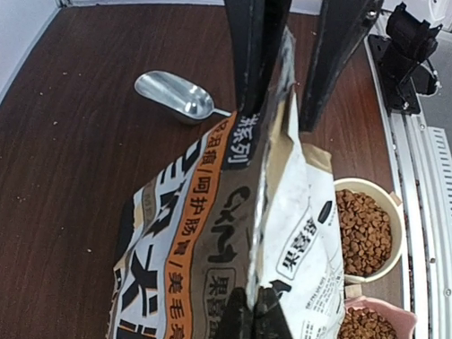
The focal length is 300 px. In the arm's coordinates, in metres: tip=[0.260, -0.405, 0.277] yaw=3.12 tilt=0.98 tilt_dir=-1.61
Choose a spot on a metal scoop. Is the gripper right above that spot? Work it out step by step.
Metal scoop: pixel (191, 104)
Spot straight below the gripper: (244, 309)
Offset right in the image ≈ -0.080 m
Offset up in the image ≈ 0.264 m
Image right, in the arm's axes = (cos(yaw), sin(yaw)) = (cos(3.12), sin(3.12)) = (-1.000, 0.022)
Image up, in the arm's axes = (-sin(yaw), cos(yaw)) = (-0.022, -1.000)
Move = offset right · image right + offset up · image up = -0.080 · (-1.000, 0.022) + 0.264 · (-0.022, -1.000) = (0.074, -0.266) m
Goal = tip + move = (0.260, -0.405) + (0.074, -0.266) = (0.334, -0.671) m
Distance to move = √(0.074² + (-0.266)²) = 0.276 m
Lined up (within 0.02 m)? 0.276 ≥ 0.02, so no
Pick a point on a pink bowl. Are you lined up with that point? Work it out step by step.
Pink bowl: pixel (404, 320)
Spot straight below the gripper: (244, 309)
Offset right in the image ≈ 0.174 m
Offset up in the image ≈ -0.027 m
Image right, in the arm's axes = (cos(yaw), sin(yaw)) = (cos(3.12), sin(3.12)) = (-1.000, 0.022)
Image up, in the arm's axes = (-sin(yaw), cos(yaw)) = (-0.022, -1.000)
Move = offset right · image right + offset up · image up = 0.174 · (-1.000, 0.022) + (-0.027) · (-0.022, -1.000) = (-0.173, 0.031) m
Goal = tip + move = (0.260, -0.405) + (-0.173, 0.031) = (0.087, -0.374) m
Distance to move = √((-0.173)² + 0.031²) = 0.176 m
Lined up (within 0.02 m)? 0.176 ≥ 0.02, so no
